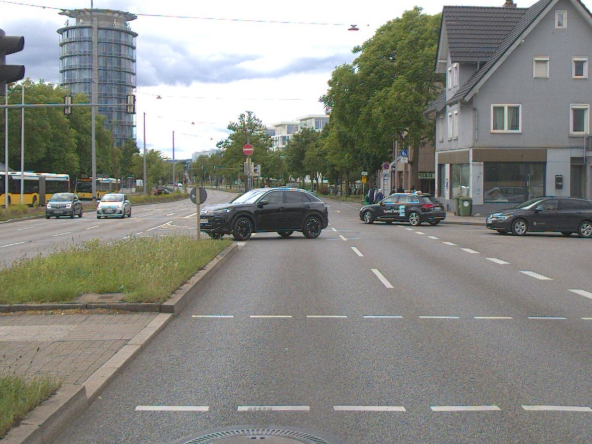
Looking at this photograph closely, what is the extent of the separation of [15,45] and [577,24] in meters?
40.8

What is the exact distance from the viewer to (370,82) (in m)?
60.2

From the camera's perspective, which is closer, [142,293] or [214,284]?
[142,293]

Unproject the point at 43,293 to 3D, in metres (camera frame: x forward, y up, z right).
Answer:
(10.20, -0.84, -3.15)

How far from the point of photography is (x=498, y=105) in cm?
4331

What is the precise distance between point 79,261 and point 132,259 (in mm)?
1532

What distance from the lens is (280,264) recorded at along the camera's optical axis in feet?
54.2

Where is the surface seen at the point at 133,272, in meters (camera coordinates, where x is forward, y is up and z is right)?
(11.77, -0.70, -2.35)

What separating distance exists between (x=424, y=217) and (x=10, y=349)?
1166 inches

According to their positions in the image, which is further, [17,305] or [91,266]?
[91,266]

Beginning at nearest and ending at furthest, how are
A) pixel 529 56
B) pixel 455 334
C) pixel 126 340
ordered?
pixel 126 340, pixel 455 334, pixel 529 56

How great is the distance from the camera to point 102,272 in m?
12.1

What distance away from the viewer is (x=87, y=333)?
8480mm

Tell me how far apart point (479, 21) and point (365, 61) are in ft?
48.8

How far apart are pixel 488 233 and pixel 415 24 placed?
112ft

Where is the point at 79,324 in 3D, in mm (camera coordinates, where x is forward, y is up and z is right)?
(9084, -1080, -2408)

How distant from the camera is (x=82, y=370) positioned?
672cm

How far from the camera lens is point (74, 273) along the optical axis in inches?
468

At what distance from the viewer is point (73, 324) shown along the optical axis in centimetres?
907

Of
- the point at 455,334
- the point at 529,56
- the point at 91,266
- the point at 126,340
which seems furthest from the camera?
the point at 529,56

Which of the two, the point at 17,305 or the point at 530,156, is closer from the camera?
the point at 17,305

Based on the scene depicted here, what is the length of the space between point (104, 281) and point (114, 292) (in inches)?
28.4

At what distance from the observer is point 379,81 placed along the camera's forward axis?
6053cm
